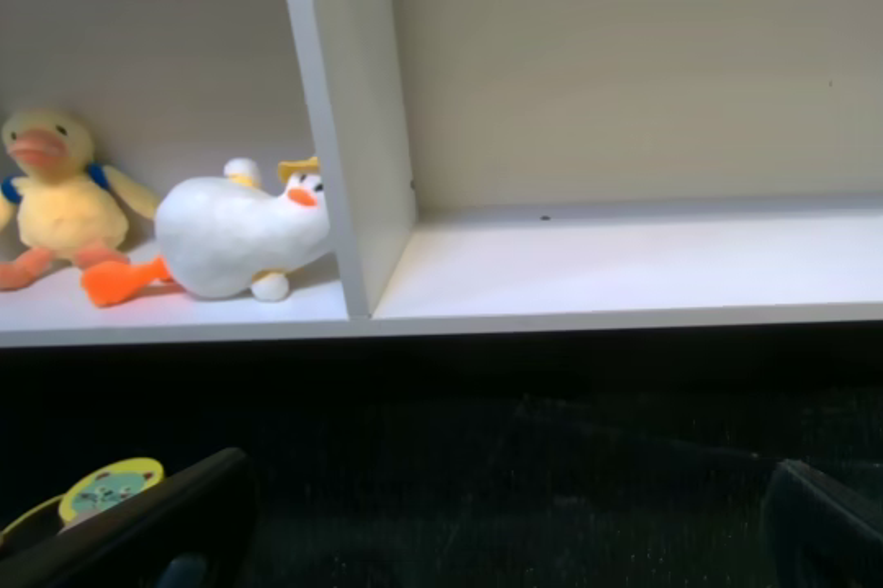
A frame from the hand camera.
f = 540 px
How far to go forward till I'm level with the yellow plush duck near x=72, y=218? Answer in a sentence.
The forward distance from the fingertips along the approach axis to the yellow plush duck near x=72, y=218 is 0.29 metres.
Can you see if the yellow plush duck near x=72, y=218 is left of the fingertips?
yes
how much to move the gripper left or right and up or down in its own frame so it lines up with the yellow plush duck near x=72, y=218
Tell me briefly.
Go 0.32 metres left and 0.06 metres down.
